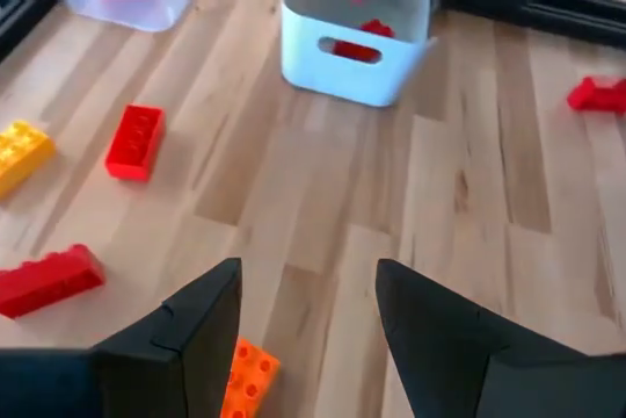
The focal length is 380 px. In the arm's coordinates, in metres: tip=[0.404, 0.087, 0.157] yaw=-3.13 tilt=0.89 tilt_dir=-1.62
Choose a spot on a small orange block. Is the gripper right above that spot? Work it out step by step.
Small orange block: pixel (249, 377)
Where the gripper would land: (280, 364)
Error right in the picture: about -0.019 m
Error up in the picture: about -0.009 m
Picture right, in the arm's axes = (cos(yaw), sin(yaw)) = (cos(-3.13), sin(-3.13)) = (-1.000, -0.012)
Picture up, in the arm's axes = (-sin(yaw), cos(yaw)) = (0.012, -1.000)
Move = error right * picture right + error up * picture up = -0.019 * (-1.000, -0.012) + (-0.009) * (0.012, -1.000) = (0.019, 0.009) m
New position = tip + move = (0.404, 0.087) + (0.019, 0.009) = (0.423, 0.096) m
Length of the move = sqrt(0.019^2 + 0.009^2) = 0.021 m
Lined up (within 0.02 m)? 0.021 >= 0.02, so no
